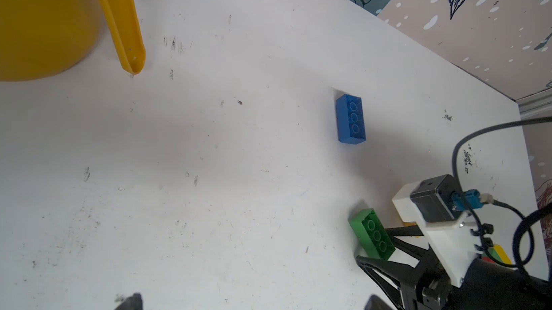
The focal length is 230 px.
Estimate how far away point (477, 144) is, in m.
0.50
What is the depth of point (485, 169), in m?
0.49
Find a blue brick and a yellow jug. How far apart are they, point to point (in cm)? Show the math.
Blue brick: pixel (351, 120), depth ≈ 32.4 cm
Yellow jug: pixel (10, 30), depth ≈ 14.9 cm
Offset across the image ≈ 30.3 cm
Depth offset = 32.4 - 14.9 = 17.5 cm
Total distance = √(offset across the image² + depth offset²) = √(30.3² + 17.5²) = 35.0 cm
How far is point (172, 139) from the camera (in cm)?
24.3
